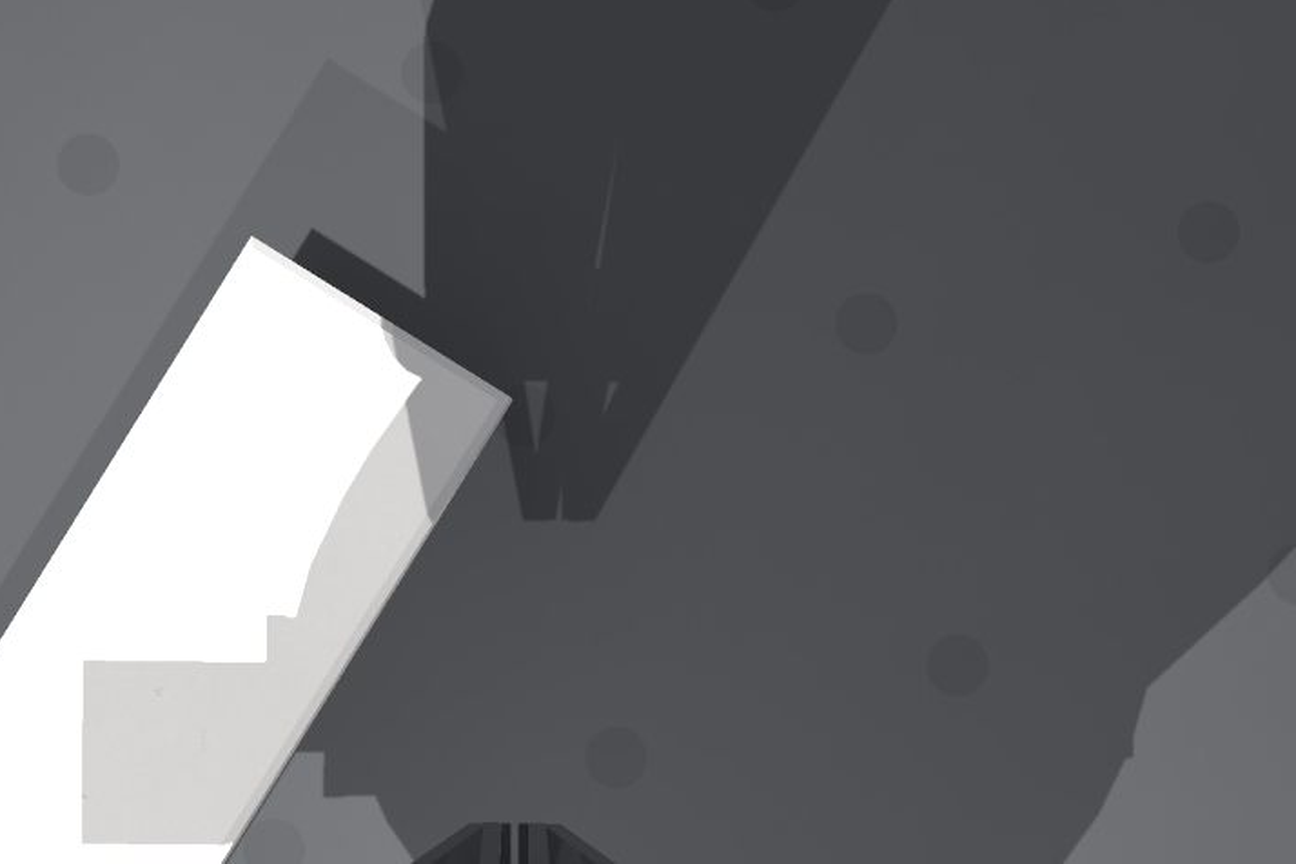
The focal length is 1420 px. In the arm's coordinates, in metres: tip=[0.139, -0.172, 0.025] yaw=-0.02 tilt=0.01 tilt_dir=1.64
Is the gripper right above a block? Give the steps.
Block: at (204, 589)
Going straight down, the gripper lands at: (515, 755)
Offset right in the picture ≈ -0.037 m
Offset up in the picture ≈ 0.028 m
Picture right, in the arm's axes = (cos(yaw), sin(yaw)) = (cos(-0.02), sin(-0.02)) = (1.000, -0.020)
Picture up, in the arm's axes = (-sin(yaw), cos(yaw)) = (0.020, 1.000)
Move = offset right × picture right + offset up × picture up = -0.037 × (1.000, -0.020) + 0.028 × (0.020, 1.000) = (-0.036, 0.029) m
Target = tip + move = (0.139, -0.172) + (-0.036, 0.029) = (0.103, -0.143) m
Distance to move = √((-0.036)² + 0.029²) = 0.046 m
Lined up (within 0.02 m)? 0.046 ≥ 0.02, so no
